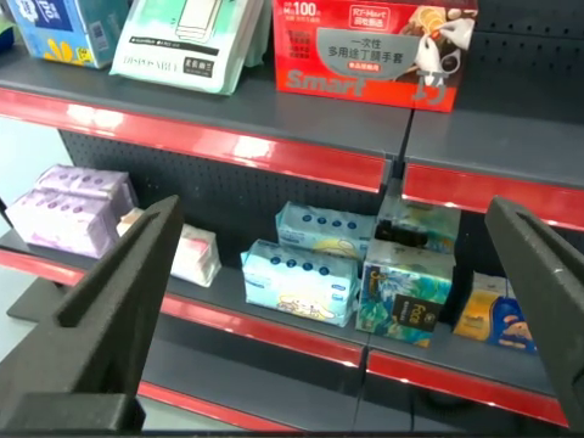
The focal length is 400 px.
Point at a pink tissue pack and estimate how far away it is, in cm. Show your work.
Location: (66, 223)
Edges: (58, 249), (67, 193)
Span in pixels = √((67 - 58)² + (249 - 193)²) = 57 px
True span ≈ 11.4 cm
Depth = focal length × true span / span in pixels = 400 × 11.4 / 57 = 80.0 cm
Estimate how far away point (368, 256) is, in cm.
61.0
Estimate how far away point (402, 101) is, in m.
0.516
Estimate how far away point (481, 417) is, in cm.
96.3
